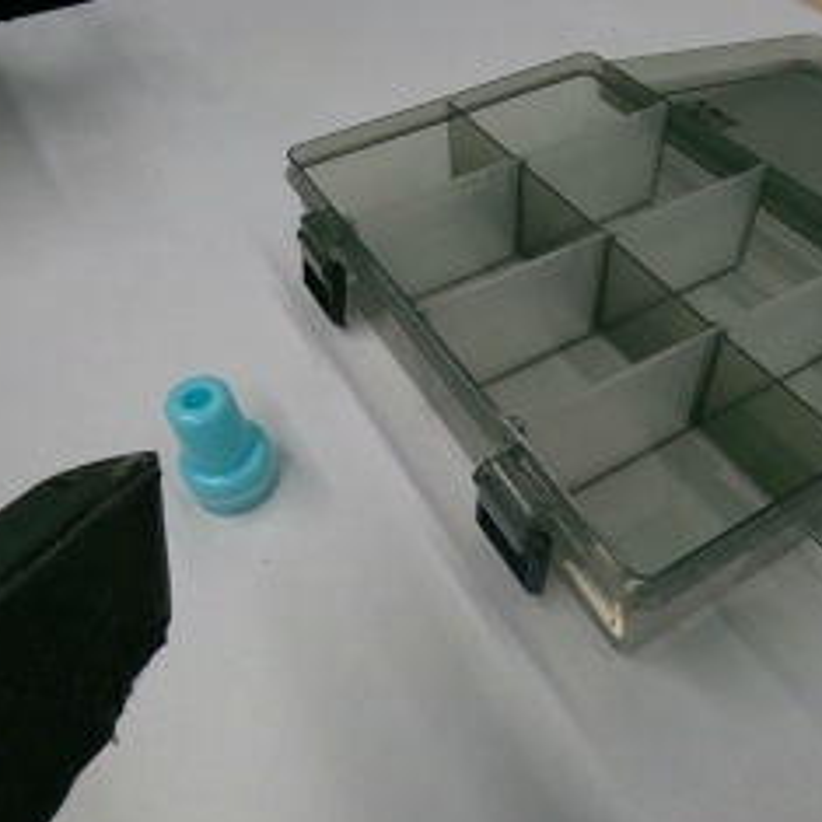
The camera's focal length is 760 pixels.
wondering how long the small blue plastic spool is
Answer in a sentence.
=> My estimate is 40 millimeters.
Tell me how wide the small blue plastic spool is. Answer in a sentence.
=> I'd put it at 22 millimeters.
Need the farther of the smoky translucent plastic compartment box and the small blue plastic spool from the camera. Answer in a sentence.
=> The smoky translucent plastic compartment box is farther.
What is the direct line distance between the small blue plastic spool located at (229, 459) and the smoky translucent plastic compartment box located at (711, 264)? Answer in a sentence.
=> The distance is about 174 millimeters.
